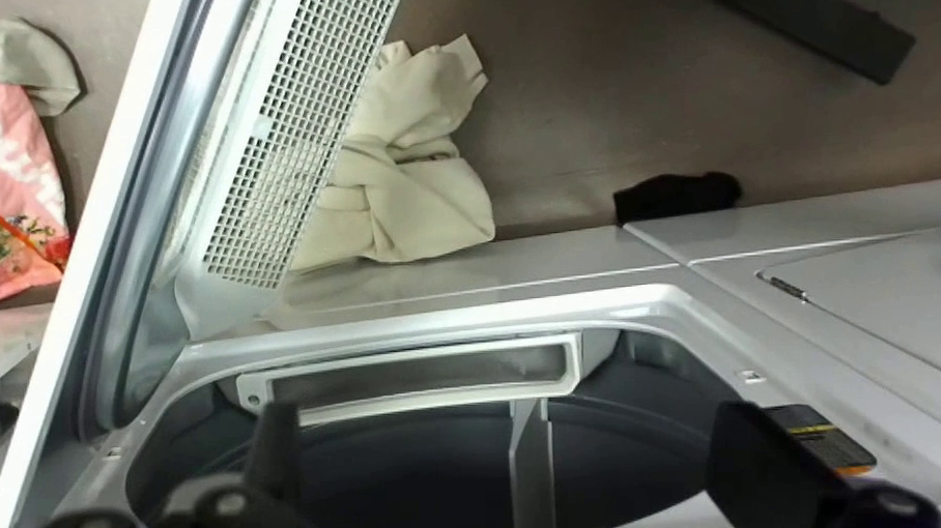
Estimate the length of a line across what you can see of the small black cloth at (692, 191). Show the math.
Actual size ≈ 18.9 cm
Opposite edges: (614, 204), (739, 184)
Size in the image = √((739 - 614)² + (204 - 184)²) = 127 px
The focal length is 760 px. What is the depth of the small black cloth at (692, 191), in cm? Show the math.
Depth = focal length × actual size / size in the image = 760 × 18.9 / 127 = 113.1 cm
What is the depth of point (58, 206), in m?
1.207
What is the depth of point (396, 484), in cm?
99.1
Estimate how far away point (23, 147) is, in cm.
114.3
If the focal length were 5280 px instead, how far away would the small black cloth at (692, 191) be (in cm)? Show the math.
Depth = focal length × actual size / size in the image = 5280 × 18.9 / 127 = 785.8 cm
